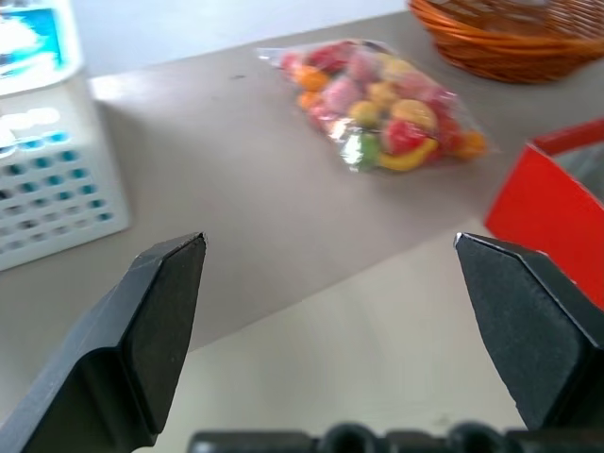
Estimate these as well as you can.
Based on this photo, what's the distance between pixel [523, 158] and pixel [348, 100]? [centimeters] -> 16.4
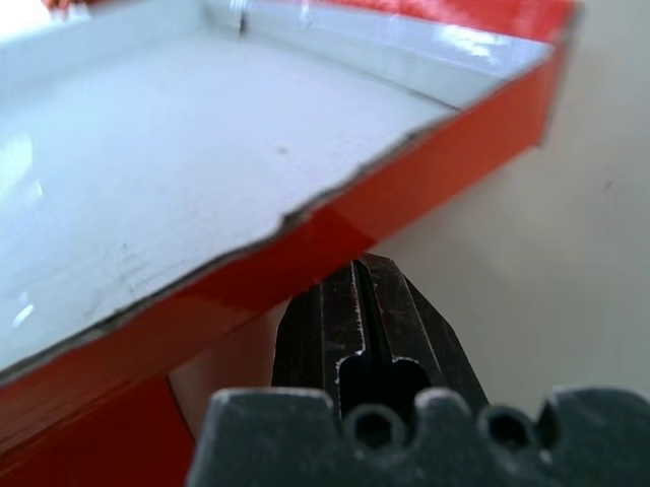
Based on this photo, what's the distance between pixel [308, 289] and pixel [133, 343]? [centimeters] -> 3.7
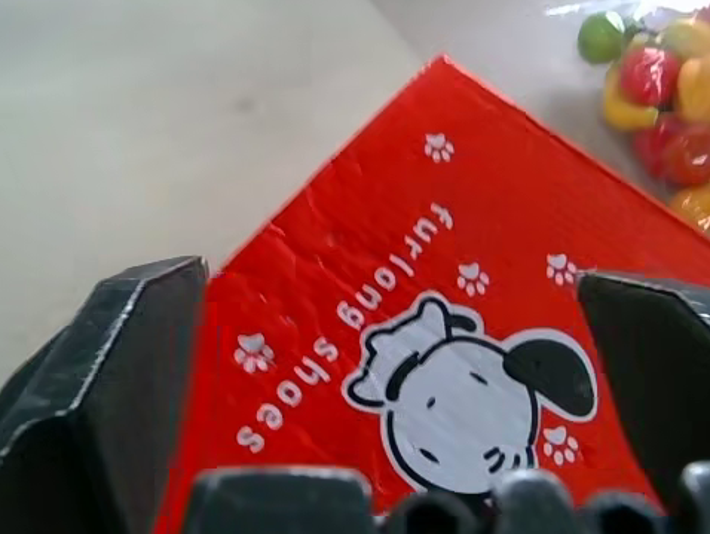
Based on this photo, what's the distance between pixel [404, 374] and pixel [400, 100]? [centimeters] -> 10.1
